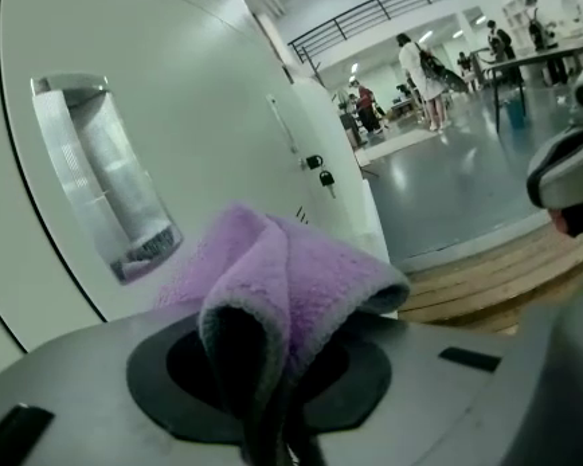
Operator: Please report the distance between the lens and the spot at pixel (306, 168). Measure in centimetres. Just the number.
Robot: 34.8
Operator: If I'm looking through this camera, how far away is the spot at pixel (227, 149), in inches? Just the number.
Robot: 5.9
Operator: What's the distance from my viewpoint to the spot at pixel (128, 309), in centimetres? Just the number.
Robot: 6.6
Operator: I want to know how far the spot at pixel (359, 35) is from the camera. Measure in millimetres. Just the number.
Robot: 3929
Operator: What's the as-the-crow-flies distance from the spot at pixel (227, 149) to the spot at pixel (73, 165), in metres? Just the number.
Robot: 0.115
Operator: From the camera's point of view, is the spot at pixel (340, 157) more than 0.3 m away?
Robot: Yep
